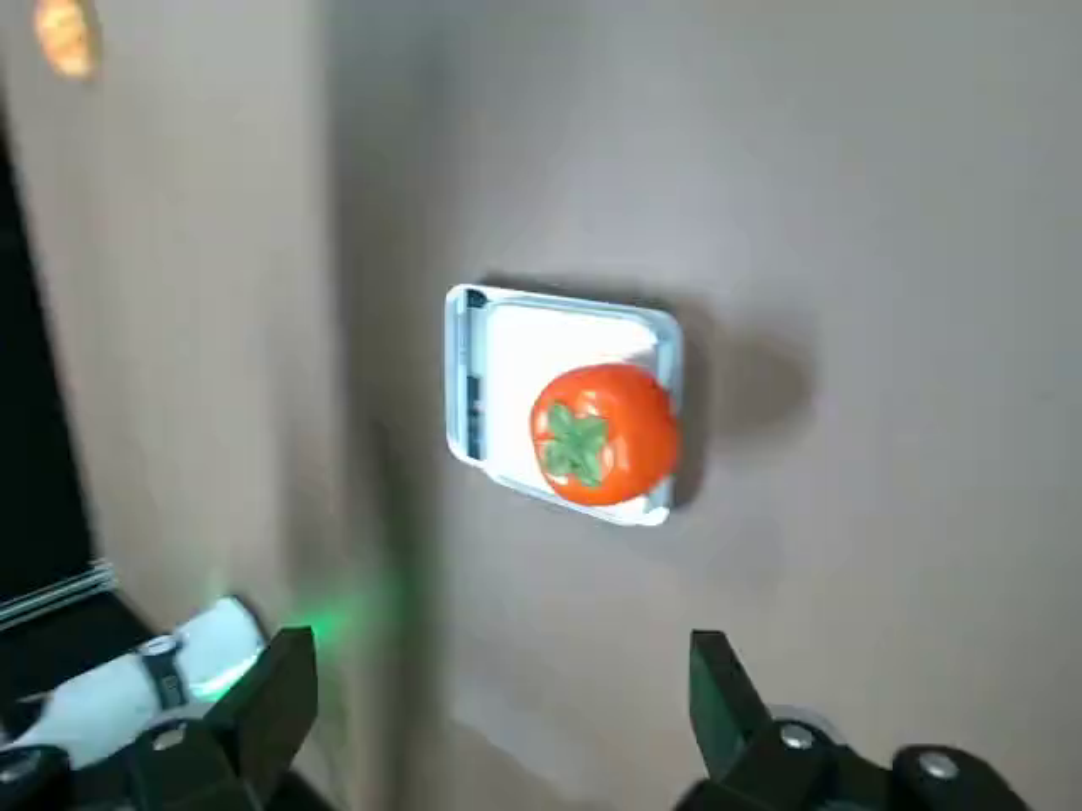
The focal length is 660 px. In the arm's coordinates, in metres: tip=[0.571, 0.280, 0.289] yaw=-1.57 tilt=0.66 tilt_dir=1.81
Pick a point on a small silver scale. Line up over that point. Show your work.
Small silver scale: pixel (541, 352)
Where the gripper would land: (828, 398)
Offset right in the image ≈ -0.175 m
Offset up in the image ≈ 0.015 m
Image right, in the arm's axes = (cos(yaw), sin(yaw)) = (cos(-1.57), sin(-1.57)) = (0.001, -1.000)
Image up, in the arm's axes = (-sin(yaw), cos(yaw)) = (1.000, 0.001)
Move = offset right × image right + offset up × image up = -0.175 × (0.001, -1.000) + 0.015 × (1.000, 0.001) = (0.015, 0.175) m
Goal = tip + move = (0.571, 0.280) + (0.015, 0.175) = (0.586, 0.455) m
Distance to move = √(0.015² + 0.175²) = 0.176 m
Lined up before moving (within 0.02 m)? 0.176 ≥ 0.02, so no
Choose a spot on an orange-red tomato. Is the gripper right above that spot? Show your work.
Orange-red tomato: pixel (602, 435)
Where the gripper would land: (828, 398)
Offset right in the image ≈ -0.088 m
Offset up in the image ≈ -0.012 m
Image right, in the arm's axes = (cos(yaw), sin(yaw)) = (cos(-1.57), sin(-1.57)) = (0.001, -1.000)
Image up, in the arm's axes = (-sin(yaw), cos(yaw)) = (1.000, 0.001)
Move = offset right × image right + offset up × image up = -0.088 × (0.001, -1.000) + (-0.012) × (1.000, 0.001) = (-0.012, 0.088) m
Goal = tip + move = (0.571, 0.280) + (-0.012, 0.088) = (0.559, 0.368) m
Distance to move = √((-0.012)² + 0.088²) = 0.089 m
Lined up (within 0.02 m)? 0.089 ≥ 0.02, so no
